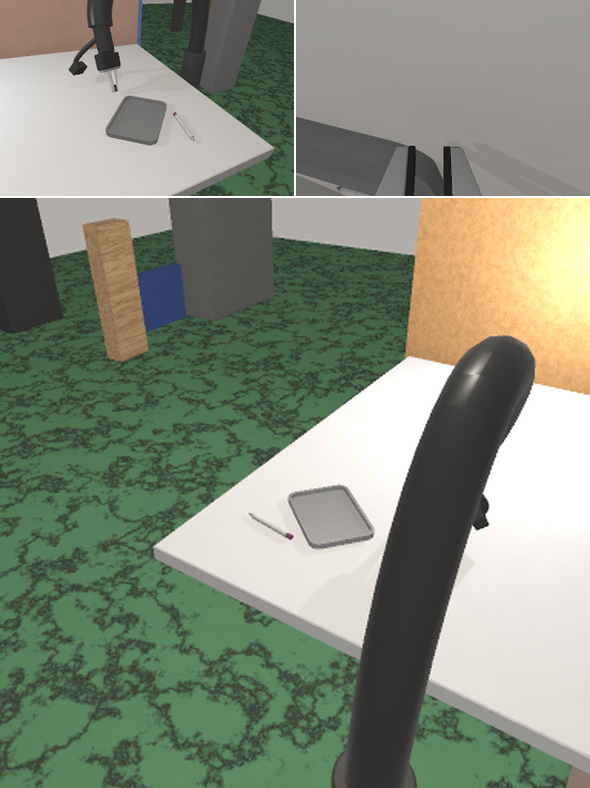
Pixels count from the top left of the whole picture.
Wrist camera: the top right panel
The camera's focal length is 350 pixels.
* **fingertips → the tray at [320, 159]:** 5.7 inches
